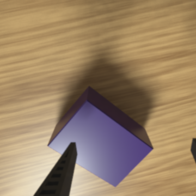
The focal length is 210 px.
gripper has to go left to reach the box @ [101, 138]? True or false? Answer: True
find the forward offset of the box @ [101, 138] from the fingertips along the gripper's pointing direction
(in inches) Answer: 0.8
